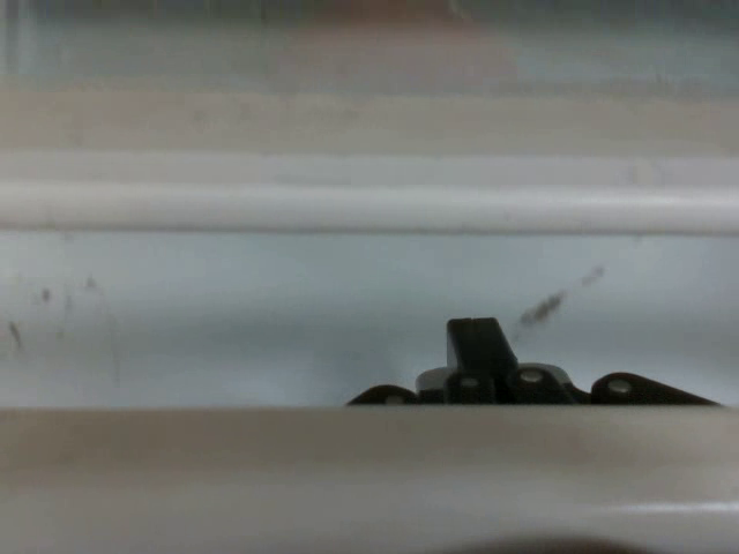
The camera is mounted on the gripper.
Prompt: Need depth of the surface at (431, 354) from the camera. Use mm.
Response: 265 millimeters.

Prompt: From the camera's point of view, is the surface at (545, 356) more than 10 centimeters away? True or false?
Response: True.

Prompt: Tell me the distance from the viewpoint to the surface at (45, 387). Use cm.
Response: 26.2 centimeters.

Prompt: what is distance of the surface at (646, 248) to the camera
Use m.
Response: 0.265 meters.

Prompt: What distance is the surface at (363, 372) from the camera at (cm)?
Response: 26.5 centimeters.

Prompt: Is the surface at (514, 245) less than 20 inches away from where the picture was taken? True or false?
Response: True.

